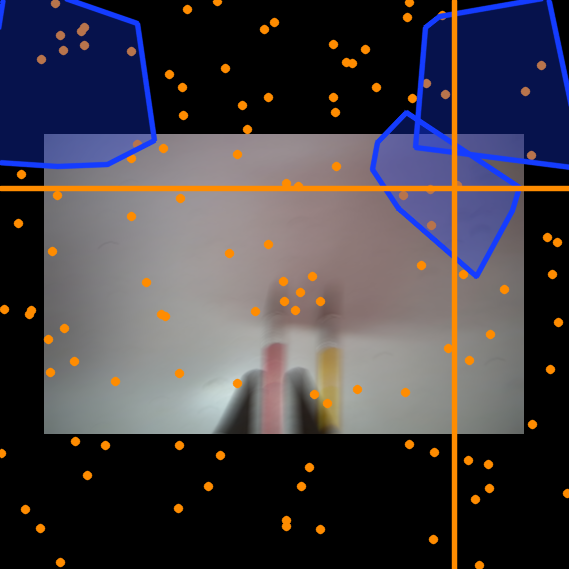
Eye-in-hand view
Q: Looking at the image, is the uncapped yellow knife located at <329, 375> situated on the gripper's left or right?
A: Right.
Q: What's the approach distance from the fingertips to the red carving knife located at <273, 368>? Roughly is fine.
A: Approx. 3 cm.
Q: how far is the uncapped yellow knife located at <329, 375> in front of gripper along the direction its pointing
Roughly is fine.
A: Approx. 2 cm.
